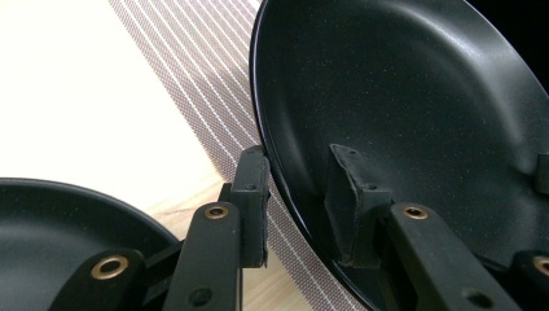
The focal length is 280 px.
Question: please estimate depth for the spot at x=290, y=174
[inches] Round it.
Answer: 4 inches.

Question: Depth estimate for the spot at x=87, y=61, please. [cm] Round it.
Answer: 23 centimeters.

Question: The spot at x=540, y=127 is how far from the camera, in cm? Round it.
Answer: 18 centimeters.

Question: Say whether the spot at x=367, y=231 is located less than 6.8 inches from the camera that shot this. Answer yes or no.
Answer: Yes.

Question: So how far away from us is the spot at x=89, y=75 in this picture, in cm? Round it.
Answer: 22 centimeters.

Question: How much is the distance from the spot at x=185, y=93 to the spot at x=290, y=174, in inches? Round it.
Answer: 7 inches.

